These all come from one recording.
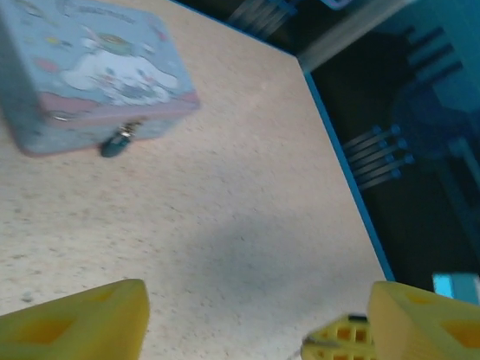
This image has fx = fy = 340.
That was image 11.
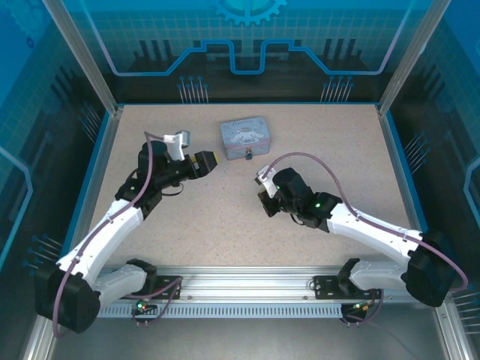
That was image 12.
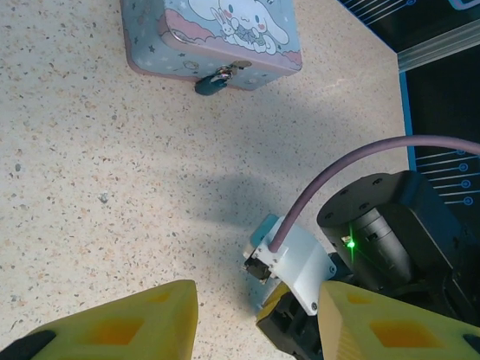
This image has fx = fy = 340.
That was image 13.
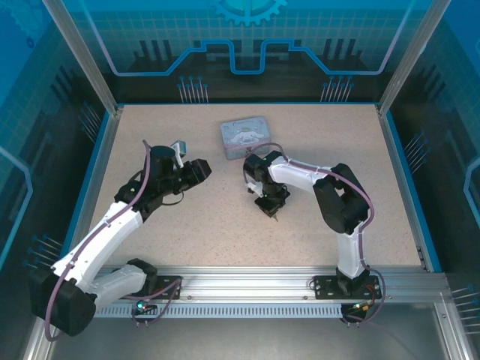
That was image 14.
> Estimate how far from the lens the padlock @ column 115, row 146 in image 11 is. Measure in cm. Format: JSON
{"estimate_cm": 35.1}
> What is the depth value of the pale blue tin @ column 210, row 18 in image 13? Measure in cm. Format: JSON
{"estimate_cm": 28.7}
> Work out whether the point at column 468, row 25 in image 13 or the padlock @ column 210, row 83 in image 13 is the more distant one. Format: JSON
{"estimate": "point at column 468, row 25 in image 13"}
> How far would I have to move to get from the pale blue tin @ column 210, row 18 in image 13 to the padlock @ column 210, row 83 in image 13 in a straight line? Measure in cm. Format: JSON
{"estimate_cm": 7.1}
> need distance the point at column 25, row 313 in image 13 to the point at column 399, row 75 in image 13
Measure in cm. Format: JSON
{"estimate_cm": 85.1}
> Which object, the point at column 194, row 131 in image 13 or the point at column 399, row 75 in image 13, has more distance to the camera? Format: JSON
{"estimate": "point at column 399, row 75 in image 13"}
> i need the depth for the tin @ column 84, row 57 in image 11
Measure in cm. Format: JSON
{"estimate_cm": 30.1}
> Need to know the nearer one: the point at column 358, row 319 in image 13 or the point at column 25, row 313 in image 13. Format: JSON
{"estimate": "point at column 358, row 319 in image 13"}
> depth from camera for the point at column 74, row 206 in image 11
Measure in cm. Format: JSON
{"estimate_cm": 32.2}
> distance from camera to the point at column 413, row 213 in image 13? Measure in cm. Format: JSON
{"estimate_cm": 17.8}
